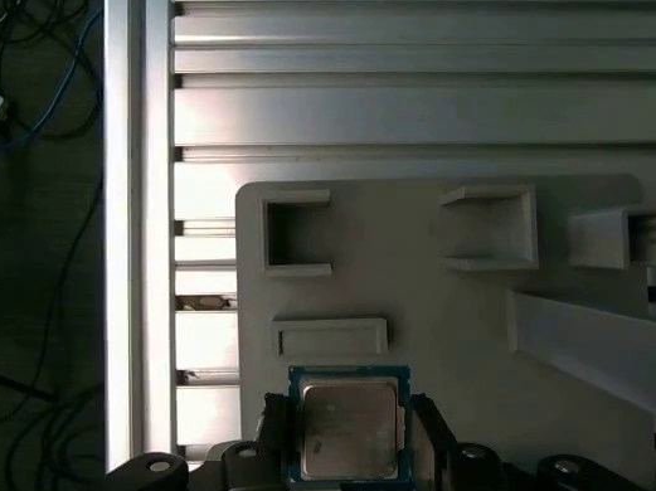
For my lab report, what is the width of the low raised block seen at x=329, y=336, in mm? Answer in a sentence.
The low raised block seen at x=329, y=336 is approximately 19 mm in width.
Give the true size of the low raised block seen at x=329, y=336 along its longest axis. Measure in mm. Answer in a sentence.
End to end, the low raised block seen at x=329, y=336 spans about 56 mm.
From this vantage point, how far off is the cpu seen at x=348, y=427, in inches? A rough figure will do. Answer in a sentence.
Looking through the camera, the cpu seen at x=348, y=427 is about 6 in away.
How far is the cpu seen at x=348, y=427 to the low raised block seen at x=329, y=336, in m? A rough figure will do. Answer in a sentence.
A straight line from the cpu seen at x=348, y=427 to the low raised block seen at x=329, y=336 would be 0.10 m long.
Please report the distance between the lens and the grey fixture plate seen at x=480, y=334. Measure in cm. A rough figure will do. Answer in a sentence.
The grey fixture plate seen at x=480, y=334 is at a depth of 26 cm.
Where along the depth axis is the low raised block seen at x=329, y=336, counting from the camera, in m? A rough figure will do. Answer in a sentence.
The low raised block seen at x=329, y=336 has a depth from the camera of 0.25 m.
